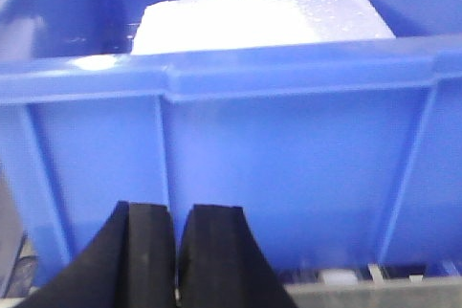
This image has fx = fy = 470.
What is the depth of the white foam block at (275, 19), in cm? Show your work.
Real span ~ 24.3 cm
Edges: (138, 28), (378, 14)
Apparent span = sqrt((378 - 138)**2 + (28 - 14)**2) = 240 px
Distance = focal length * real span / apparent span = 470 * 24.3 / 240 = 47.6 cm
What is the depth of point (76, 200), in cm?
28.0
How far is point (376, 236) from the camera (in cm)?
30.0
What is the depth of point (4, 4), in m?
0.296
